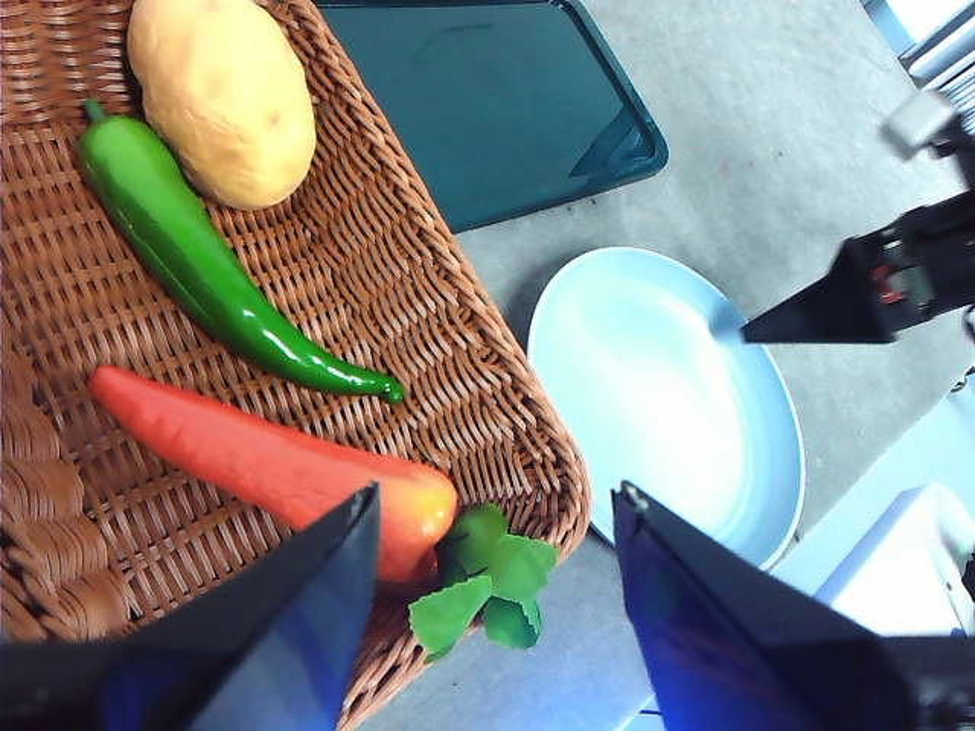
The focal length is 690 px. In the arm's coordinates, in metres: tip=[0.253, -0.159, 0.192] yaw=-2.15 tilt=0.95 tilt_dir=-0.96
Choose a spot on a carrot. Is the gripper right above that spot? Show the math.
Carrot: at (279, 468)
Going straight down, the gripper lands at: (286, 648)
Offset right in the image ~ -0.020 m
Offset up in the image ~ 0.051 m
Image right, in the arm's axes = (cos(yaw), sin(yaw)) = (cos(-2.15), sin(-2.15)) = (-0.547, -0.837)
Image up, in the arm's axes = (-sin(yaw), cos(yaw)) = (0.837, -0.547)
Move = offset right * image right + offset up * image up = -0.020 * (-0.547, -0.837) + 0.051 * (0.837, -0.547) = (0.054, -0.011) m
Target = tip + move = (0.253, -0.159) + (0.054, -0.011) = (0.307, -0.170) m
Distance to move = sqrt(0.054**2 + (-0.011)**2) = 0.055 m
Lined up (within 0.02 m)? 0.055 >= 0.02, so no
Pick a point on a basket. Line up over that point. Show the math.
Basket: at (113, 539)
Going straight down, the gripper lands at: (286, 648)
Offset right in the image ~ -0.066 m
Offset up in the image ~ 0.031 m
Image right, in the arm's axes = (cos(yaw), sin(yaw)) = (cos(-2.15), sin(-2.15)) = (-0.547, -0.837)
Image up, in the arm's axes = (-sin(yaw), cos(yaw)) = (0.837, -0.547)
Move = offset right * image right + offset up * image up = -0.066 * (-0.547, -0.837) + 0.031 * (0.837, -0.547) = (0.062, 0.038) m
Target = tip + move = (0.253, -0.159) + (0.062, 0.038) = (0.315, -0.121) m
Distance to move = sqrt(0.062**2 + 0.038**2) = 0.073 m
Lined up before moving (within 0.02 m)? 0.073 >= 0.02, so no
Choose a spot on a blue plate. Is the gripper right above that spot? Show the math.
Blue plate: at (675, 407)
Going straight down, the gripper lands at: (286, 648)
Offset right in the image ~ 0.212 m
Offset up in the image ~ 0.145 m
Image right, in the arm's axes = (cos(yaw), sin(yaw)) = (cos(-2.15), sin(-2.15)) = (-0.547, -0.837)
Image up, in the arm's axes = (-sin(yaw), cos(yaw)) = (0.837, -0.547)
Move = offset right * image right + offset up * image up = 0.212 * (-0.547, -0.837) + 0.145 * (0.837, -0.547) = (0.005, -0.257) m
Target = tip + move = (0.253, -0.159) + (0.005, -0.257) = (0.258, -0.416) m
Distance to move = sqrt(0.005**2 + (-0.257)**2) = 0.257 m
Lined up (within 0.02 m)? 0.257 >= 0.02, so no
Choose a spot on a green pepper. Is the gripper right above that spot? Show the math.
Green pepper: at (133, 174)
Going straight down, the gripper lands at: (286, 648)
Offset right in the image ~ -0.091 m
Offset up in the image ~ 0.165 m
Image right, in the arm's axes = (cos(yaw), sin(yaw)) = (cos(-2.15), sin(-2.15)) = (-0.547, -0.837)
Image up, in the arm's axes = (-sin(yaw), cos(yaw)) = (0.837, -0.547)
Move = offset right * image right + offset up * image up = -0.091 * (-0.547, -0.837) + 0.165 * (0.837, -0.547) = (0.188, -0.014) m
Target = tip + move = (0.253, -0.159) + (0.188, -0.014) = (0.441, -0.173) m
Distance to move = sqrt(0.188**2 + (-0.014)**2) = 0.189 m
Lined up (within 0.02 m)? 0.189 >= 0.02, so no
